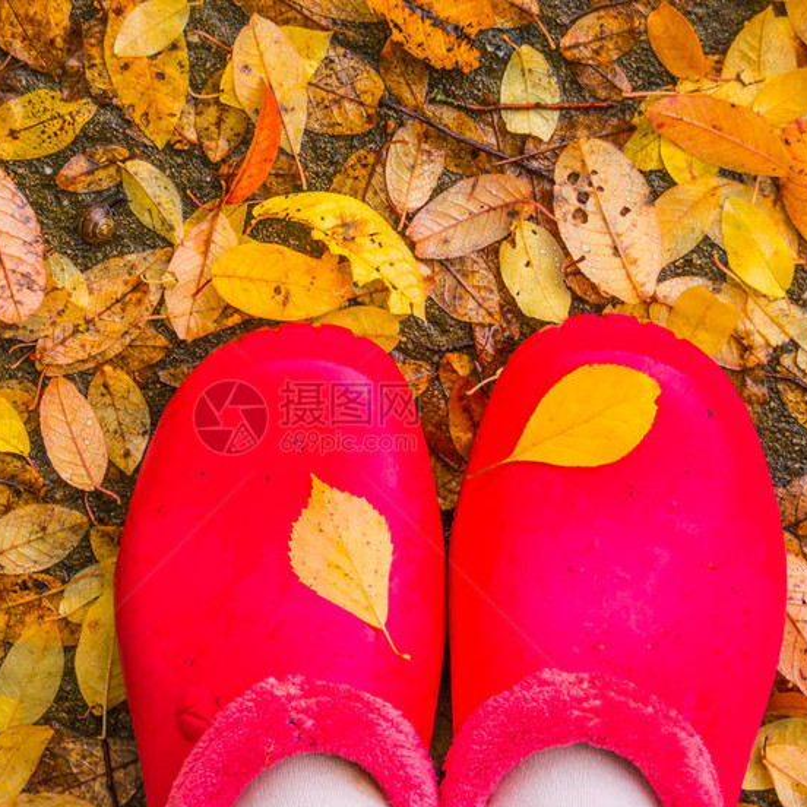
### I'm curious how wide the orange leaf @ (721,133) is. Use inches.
~0.9 in

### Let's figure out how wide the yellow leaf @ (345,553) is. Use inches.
~1.4 in

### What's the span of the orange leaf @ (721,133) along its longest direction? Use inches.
~2.1 in

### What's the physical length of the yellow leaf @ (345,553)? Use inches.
~2.6 in

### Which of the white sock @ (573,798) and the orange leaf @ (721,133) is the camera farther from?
The orange leaf

